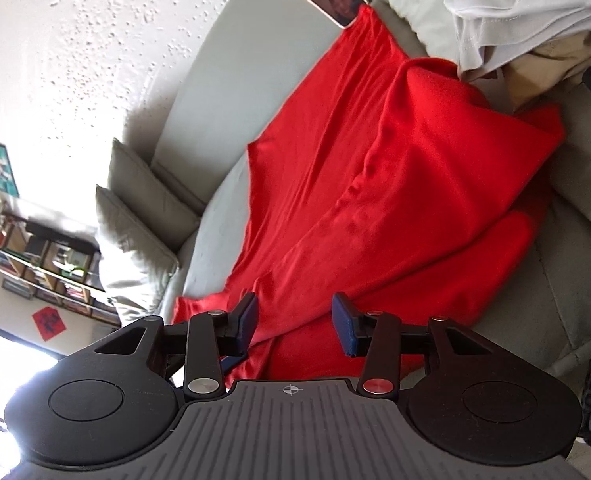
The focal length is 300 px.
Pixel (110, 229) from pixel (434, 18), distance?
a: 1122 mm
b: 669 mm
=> a
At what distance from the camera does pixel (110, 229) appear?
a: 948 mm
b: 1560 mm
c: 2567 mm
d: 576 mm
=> a
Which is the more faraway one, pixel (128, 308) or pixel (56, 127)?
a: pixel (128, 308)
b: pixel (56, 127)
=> a
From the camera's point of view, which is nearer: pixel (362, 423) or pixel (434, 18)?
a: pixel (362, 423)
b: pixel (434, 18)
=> a
